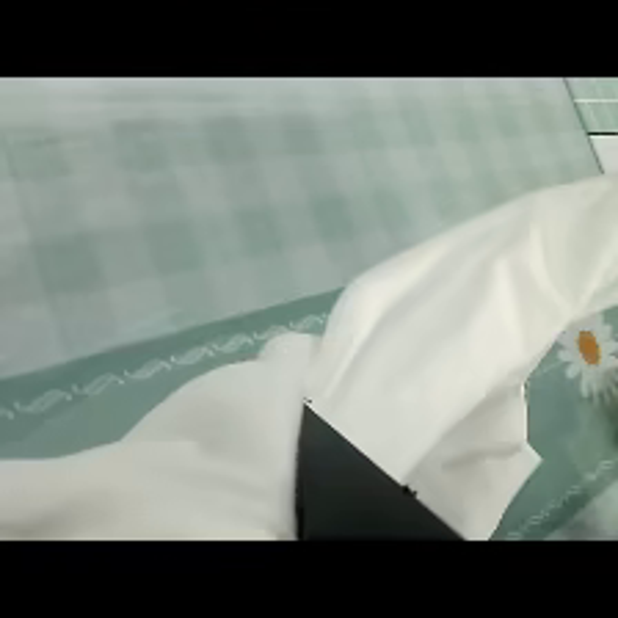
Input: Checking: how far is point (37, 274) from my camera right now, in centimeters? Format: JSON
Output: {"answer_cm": 41.0}
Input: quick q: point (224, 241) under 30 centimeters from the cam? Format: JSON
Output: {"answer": false}
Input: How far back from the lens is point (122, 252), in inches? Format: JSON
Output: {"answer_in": 17.6}
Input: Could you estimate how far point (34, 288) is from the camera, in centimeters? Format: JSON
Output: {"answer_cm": 40.6}
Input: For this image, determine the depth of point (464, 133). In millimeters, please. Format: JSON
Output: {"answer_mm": 703}
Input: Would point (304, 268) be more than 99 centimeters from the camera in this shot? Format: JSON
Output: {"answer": false}
